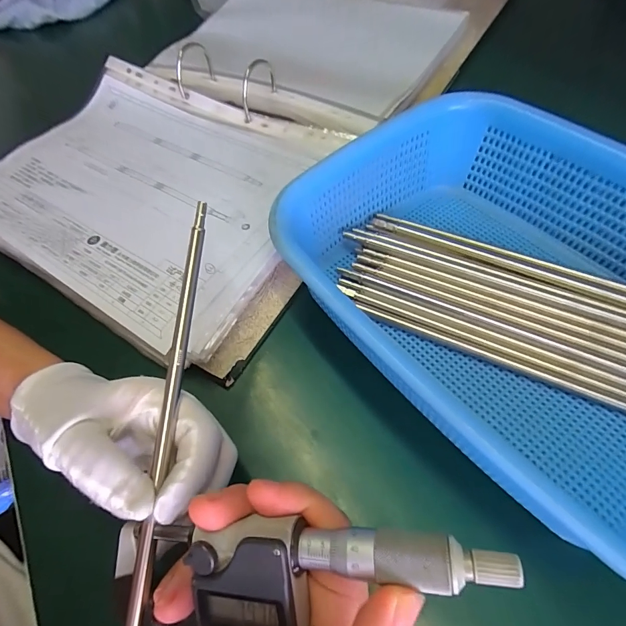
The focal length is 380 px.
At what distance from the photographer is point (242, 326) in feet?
0.934

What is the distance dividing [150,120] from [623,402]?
455 millimetres

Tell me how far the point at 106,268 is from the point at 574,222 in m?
0.352

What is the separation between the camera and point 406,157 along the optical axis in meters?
0.313

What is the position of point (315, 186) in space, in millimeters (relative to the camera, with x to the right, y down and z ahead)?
(0, -86, 271)

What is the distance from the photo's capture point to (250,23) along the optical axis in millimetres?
510

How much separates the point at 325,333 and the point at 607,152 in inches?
8.38

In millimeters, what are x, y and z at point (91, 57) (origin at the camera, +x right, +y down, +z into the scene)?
(-398, -451, 691)

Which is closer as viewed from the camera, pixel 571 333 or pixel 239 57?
pixel 571 333

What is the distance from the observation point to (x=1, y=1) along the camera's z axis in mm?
543

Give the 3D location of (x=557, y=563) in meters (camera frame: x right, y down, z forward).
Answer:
(0.142, 0.147, 0.218)

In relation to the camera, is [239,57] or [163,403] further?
[239,57]

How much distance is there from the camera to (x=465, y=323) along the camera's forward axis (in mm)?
266

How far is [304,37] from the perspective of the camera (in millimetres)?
508

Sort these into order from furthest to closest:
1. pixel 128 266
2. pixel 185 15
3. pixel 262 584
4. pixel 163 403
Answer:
pixel 185 15 → pixel 128 266 → pixel 163 403 → pixel 262 584

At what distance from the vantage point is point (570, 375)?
242 millimetres

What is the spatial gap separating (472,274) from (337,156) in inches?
4.98

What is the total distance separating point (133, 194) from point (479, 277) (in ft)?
0.968

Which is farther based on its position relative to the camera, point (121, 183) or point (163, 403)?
point (121, 183)

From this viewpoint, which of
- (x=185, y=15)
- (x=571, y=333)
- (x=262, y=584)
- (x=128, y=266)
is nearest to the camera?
(x=262, y=584)

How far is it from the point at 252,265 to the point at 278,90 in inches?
8.35

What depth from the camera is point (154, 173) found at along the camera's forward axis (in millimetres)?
354

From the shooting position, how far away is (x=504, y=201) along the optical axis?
1.062ft
